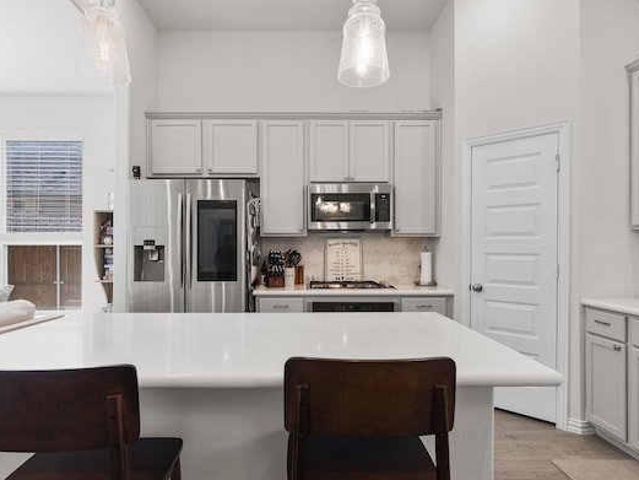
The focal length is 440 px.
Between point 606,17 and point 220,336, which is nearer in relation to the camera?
point 220,336

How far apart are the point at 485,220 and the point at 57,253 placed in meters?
4.48

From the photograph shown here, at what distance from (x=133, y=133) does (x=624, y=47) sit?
3651mm

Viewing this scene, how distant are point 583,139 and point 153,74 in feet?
11.7

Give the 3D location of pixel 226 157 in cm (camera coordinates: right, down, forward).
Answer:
(-83, -73, 387)

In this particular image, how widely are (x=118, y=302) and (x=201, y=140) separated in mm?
1542

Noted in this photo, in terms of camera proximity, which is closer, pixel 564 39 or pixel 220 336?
pixel 220 336

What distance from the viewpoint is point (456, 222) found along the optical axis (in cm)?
358

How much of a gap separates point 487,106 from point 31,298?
199 inches

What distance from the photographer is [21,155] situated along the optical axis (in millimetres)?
4857

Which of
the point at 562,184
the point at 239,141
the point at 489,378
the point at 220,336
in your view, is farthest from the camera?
the point at 239,141

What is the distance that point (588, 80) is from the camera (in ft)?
9.89

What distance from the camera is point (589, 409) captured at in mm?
2915

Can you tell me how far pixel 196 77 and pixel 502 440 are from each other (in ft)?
12.8

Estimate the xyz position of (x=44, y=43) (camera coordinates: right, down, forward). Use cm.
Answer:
(-229, -164, 362)

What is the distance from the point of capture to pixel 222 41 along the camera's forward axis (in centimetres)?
419

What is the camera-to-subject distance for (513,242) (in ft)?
10.7

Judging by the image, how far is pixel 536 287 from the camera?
3162mm

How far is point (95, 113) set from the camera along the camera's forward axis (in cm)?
482

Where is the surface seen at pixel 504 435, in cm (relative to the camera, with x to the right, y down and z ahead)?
(122, 129, 291)

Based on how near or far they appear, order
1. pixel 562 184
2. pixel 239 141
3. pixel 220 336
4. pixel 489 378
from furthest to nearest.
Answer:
pixel 239 141
pixel 562 184
pixel 220 336
pixel 489 378

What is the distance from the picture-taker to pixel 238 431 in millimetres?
1444

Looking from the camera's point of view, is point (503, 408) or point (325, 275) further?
point (325, 275)
